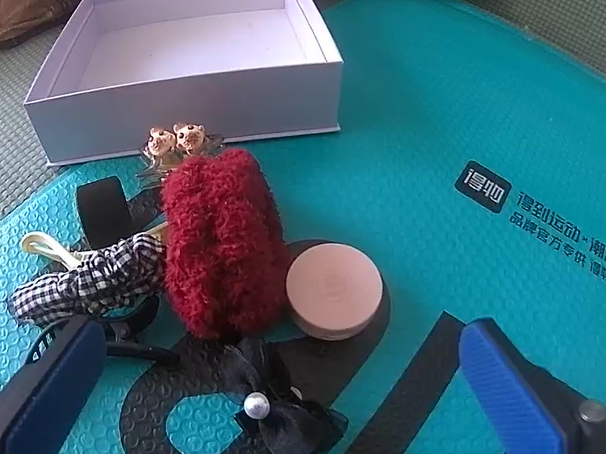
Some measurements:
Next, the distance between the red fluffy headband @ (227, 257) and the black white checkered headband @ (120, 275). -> 5.8 centimeters
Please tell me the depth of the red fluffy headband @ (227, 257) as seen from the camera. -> 18.1 centimeters
